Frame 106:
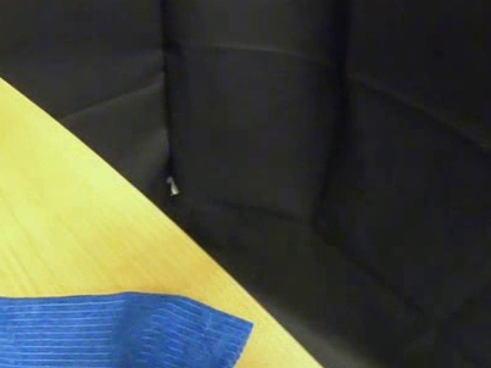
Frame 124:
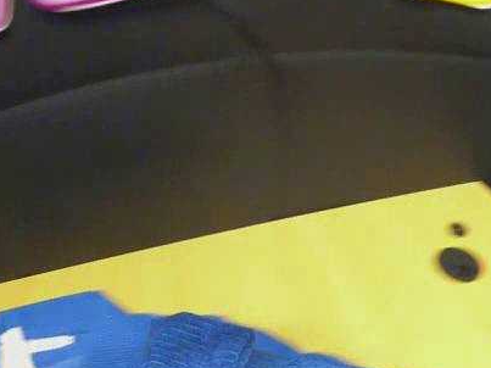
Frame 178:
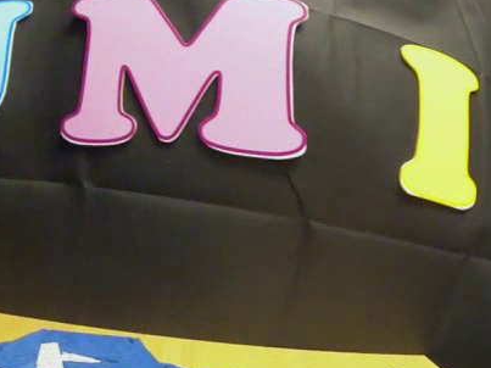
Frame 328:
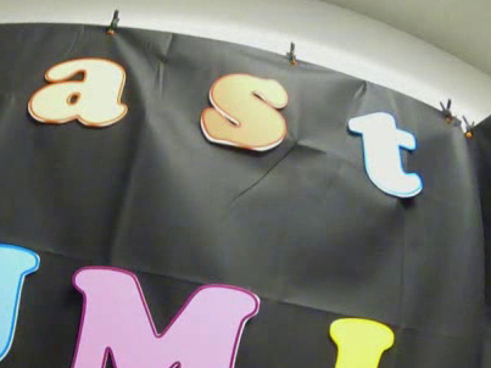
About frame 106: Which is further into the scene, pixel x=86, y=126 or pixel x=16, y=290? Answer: Between pixel x=86, y=126 and pixel x=16, y=290, the more distant from the lens is pixel x=86, y=126.
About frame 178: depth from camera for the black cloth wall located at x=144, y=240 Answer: The camera sees the black cloth wall located at x=144, y=240 at a depth of 552 mm.
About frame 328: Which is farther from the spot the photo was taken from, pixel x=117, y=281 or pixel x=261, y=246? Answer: In terms of distance to the camera, between pixel x=117, y=281 and pixel x=261, y=246 the larger belongs to pixel x=261, y=246.
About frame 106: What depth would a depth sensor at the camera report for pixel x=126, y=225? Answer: Relative to the camera, pixel x=126, y=225 sits at a depth of 188 mm.
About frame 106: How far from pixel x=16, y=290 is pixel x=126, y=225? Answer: distance from pixel x=126, y=225 to pixel x=16, y=290 is roughly 67 mm
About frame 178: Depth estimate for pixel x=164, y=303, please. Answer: The z-distance from the camera to pixel x=164, y=303 is 563 mm.
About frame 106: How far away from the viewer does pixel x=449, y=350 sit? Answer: The camera sees pixel x=449, y=350 at a depth of 537 mm.
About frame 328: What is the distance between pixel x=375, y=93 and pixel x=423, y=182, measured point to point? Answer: Measured point to point, pixel x=375, y=93 and pixel x=423, y=182 are 347 mm apart.
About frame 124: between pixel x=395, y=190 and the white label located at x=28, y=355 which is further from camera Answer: Between the white label located at x=28, y=355 and pixel x=395, y=190, the one that lies farther from the camera is pixel x=395, y=190.
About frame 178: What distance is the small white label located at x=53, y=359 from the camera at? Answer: The small white label located at x=53, y=359 lies at roughly 386 mm from the camera.
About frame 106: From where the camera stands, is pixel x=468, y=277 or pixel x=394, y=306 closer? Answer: Of the two, pixel x=468, y=277 and pixel x=394, y=306, the one nearest the camera is pixel x=468, y=277.
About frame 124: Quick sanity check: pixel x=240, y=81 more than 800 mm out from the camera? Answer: no
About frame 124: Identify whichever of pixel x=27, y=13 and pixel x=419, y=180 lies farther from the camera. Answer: Of pixel x=27, y=13 and pixel x=419, y=180, the one sitting further away is pixel x=419, y=180.
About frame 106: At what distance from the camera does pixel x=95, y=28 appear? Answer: Seen from the camera, pixel x=95, y=28 lies at a depth of 481 mm.
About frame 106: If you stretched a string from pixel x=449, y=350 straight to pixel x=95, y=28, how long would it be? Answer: Pixel x=449, y=350 and pixel x=95, y=28 are 765 mm apart.
